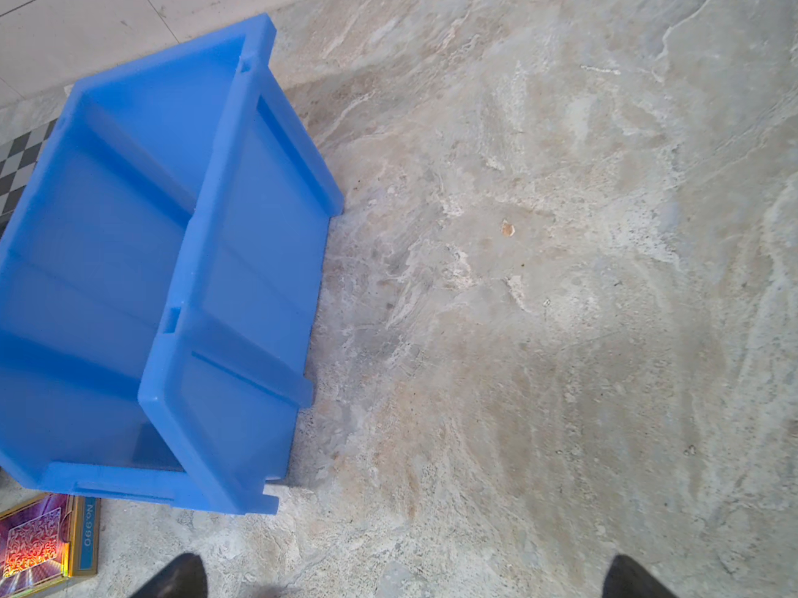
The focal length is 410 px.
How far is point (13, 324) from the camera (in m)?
0.230
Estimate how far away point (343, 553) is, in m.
0.224
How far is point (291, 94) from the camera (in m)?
0.389
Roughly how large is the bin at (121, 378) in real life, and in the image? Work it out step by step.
True size ≈ 24.4 cm
Edge pixels: (104, 496), (176, 46)
Apparent size = √((176 - 104)² + (496 - 46)²) = 456 px
